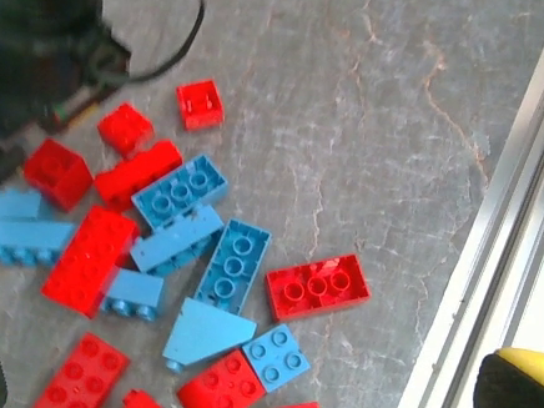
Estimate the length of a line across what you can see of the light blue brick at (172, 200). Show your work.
True size ≈ 6.4 cm
Endpoints: (143, 218), (218, 172)
Size in the image = sqrt((218 - 143)^2 + (218 - 172)^2) = 88 px
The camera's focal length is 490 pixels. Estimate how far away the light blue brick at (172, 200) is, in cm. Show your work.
Depth = focal length * true size / size in the image = 490 * 6.4 / 88 = 35.6 cm
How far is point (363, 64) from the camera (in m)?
0.441
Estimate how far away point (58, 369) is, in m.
0.318
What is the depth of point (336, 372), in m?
0.321
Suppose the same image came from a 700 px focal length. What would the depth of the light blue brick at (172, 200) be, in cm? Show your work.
Depth = focal length * true size / size in the image = 700 * 6.4 / 88 = 50.9 cm
